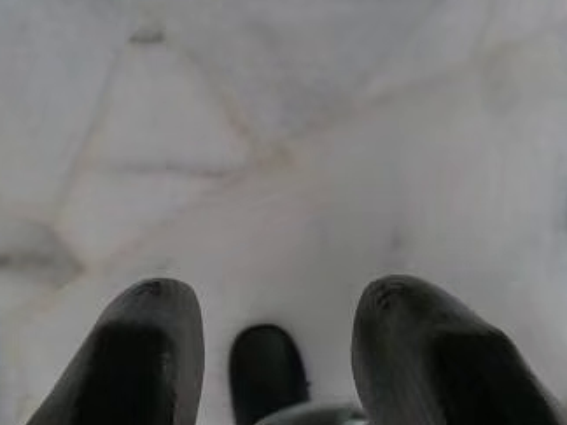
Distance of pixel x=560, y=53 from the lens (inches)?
28 inches
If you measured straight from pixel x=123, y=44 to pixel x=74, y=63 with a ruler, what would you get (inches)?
2 inches
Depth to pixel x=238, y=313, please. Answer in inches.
27 inches
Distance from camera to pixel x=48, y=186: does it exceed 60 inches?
No
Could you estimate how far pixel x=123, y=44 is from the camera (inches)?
27 inches
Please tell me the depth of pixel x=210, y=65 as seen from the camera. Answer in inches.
27 inches
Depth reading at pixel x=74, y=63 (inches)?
27 inches
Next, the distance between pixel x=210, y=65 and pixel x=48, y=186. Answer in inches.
8 inches
